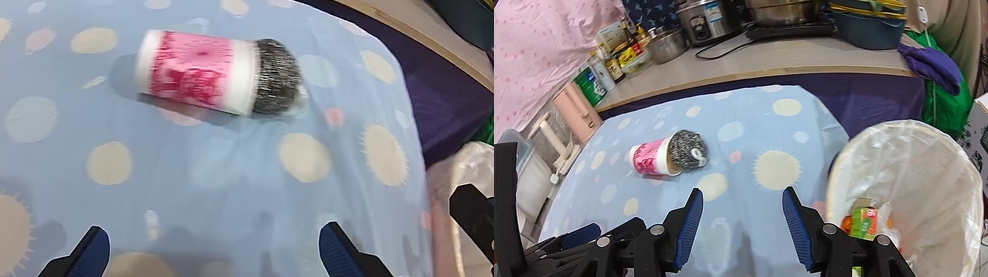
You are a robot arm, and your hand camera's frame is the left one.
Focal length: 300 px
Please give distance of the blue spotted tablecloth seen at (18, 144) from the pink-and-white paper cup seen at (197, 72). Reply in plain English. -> It comes to 5.8 inches.
